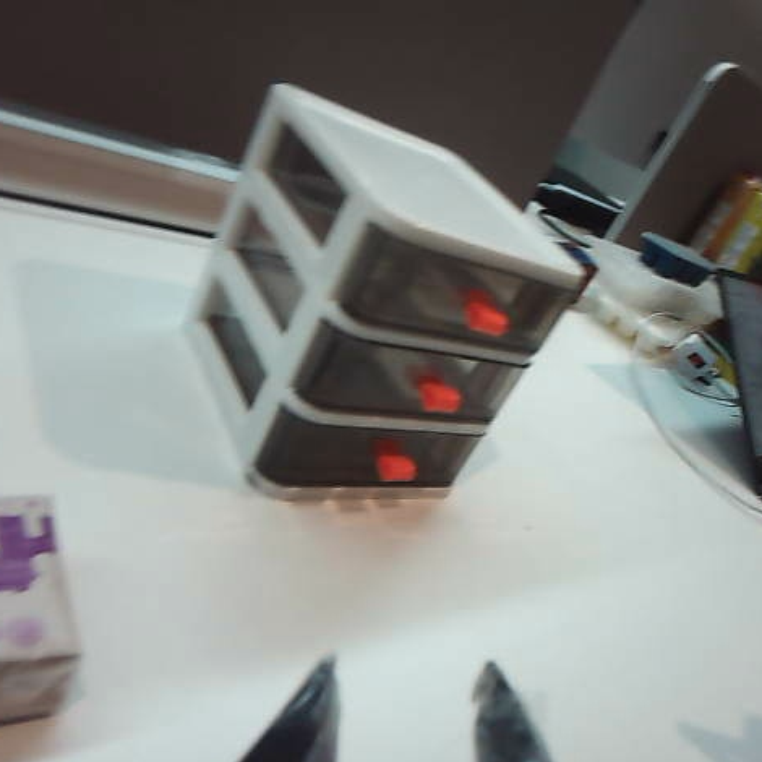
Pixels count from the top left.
> After turning this image 90 degrees to the right, is the pack in the top or bottom half?
Top.
> From the wrist camera's view, on which side of the gripper, left or right, could another object sit without sharing the pack's side?
Right.
